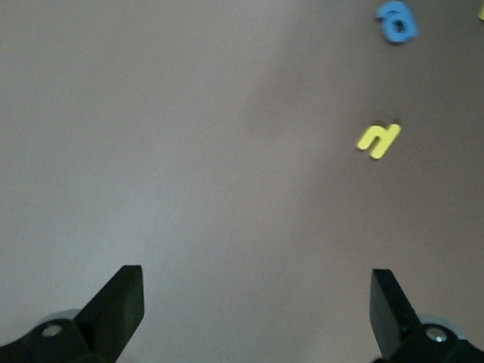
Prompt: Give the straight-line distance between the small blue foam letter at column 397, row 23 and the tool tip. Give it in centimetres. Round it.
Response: 25 cm

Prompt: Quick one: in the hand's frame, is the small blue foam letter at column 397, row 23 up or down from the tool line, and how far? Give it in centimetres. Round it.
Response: 15 cm up

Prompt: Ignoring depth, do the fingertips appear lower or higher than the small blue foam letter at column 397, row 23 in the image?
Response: lower

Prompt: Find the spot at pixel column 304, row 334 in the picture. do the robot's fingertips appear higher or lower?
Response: higher

